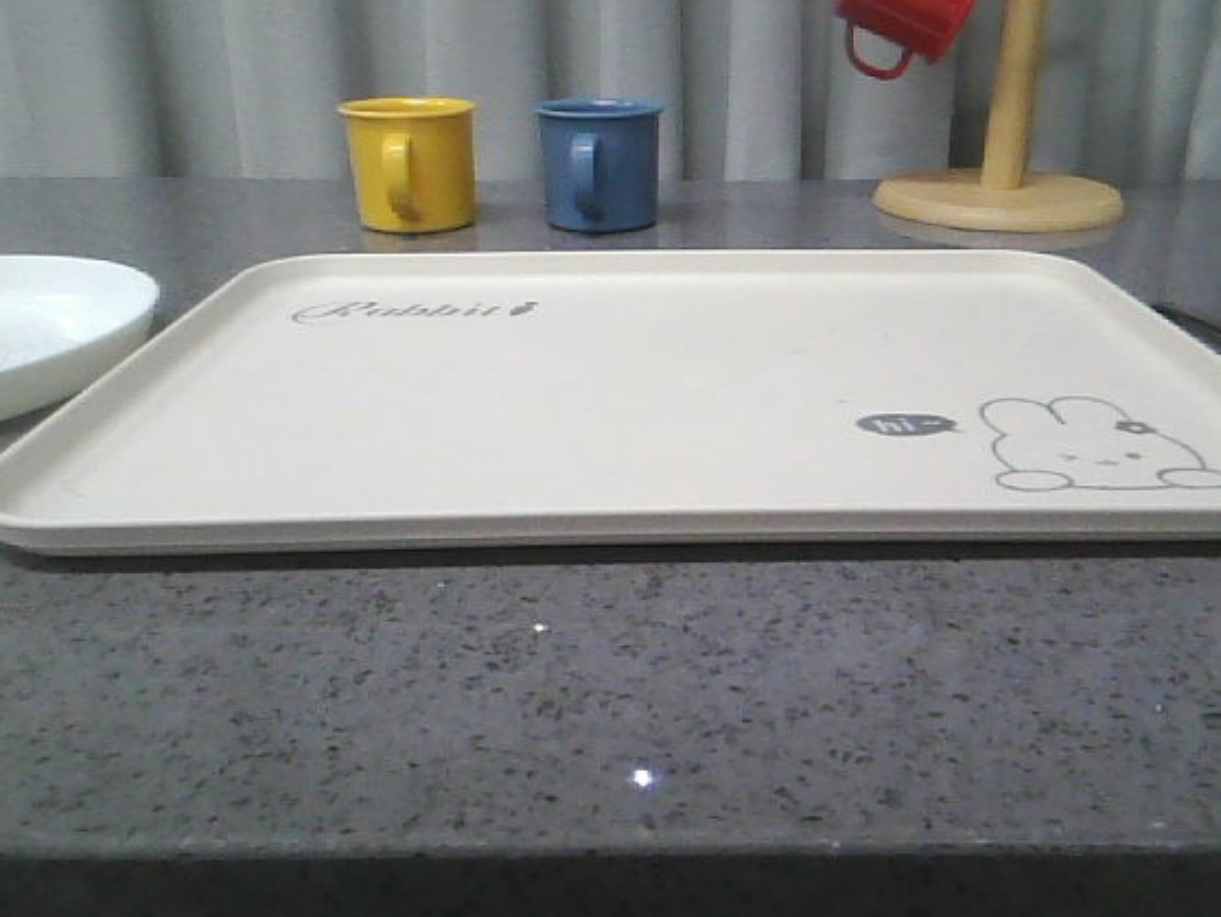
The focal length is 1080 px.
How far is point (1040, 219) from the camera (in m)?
0.62
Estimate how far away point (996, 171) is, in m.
0.67
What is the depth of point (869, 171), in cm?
78.0
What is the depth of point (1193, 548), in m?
0.28
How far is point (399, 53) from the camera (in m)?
0.81
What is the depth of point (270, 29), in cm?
73.4
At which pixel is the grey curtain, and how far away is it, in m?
(108, 57), 0.749 m
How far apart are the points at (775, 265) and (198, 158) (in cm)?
55.3
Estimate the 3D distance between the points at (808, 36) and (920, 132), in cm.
12.0
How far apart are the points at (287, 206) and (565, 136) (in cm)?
28.8
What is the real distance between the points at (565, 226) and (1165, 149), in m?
0.50
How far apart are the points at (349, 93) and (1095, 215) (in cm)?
51.6
